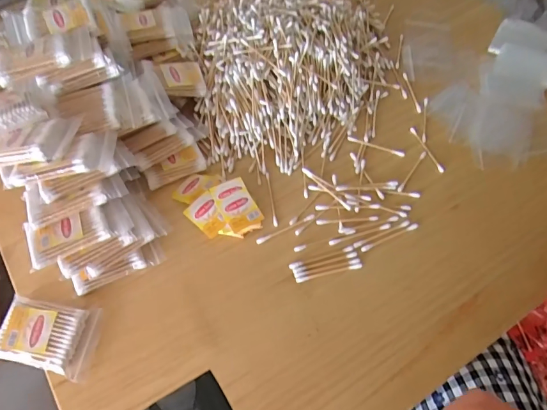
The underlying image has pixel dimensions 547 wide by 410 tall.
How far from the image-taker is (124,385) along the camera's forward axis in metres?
0.369

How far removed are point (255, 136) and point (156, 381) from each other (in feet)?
0.936

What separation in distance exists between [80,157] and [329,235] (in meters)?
0.268

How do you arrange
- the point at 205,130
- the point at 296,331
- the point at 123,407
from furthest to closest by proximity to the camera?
1. the point at 205,130
2. the point at 296,331
3. the point at 123,407

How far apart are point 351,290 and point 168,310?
0.187 m

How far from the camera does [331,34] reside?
1.743 ft

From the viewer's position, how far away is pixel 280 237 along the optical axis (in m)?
0.460

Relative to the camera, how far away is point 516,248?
49.5 cm

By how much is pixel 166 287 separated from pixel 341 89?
336mm

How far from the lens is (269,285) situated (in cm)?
43.2

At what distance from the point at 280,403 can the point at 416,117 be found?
0.398m

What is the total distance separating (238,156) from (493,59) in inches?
15.78

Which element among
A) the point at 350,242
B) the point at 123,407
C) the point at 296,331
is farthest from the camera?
the point at 350,242

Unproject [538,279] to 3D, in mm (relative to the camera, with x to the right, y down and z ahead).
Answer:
(276, 78, 463)

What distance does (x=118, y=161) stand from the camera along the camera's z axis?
0.396 m

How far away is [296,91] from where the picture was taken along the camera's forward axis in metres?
0.507

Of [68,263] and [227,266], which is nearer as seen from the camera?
[68,263]

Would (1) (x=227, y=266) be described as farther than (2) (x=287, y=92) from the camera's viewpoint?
No

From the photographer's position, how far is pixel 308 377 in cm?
39.2

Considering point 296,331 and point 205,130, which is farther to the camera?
point 205,130

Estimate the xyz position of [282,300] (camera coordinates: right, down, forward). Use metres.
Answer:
(0.008, 0.097, 0.426)

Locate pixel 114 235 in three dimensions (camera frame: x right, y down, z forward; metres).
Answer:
(-0.151, 0.029, 0.386)

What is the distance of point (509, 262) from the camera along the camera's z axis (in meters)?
0.483
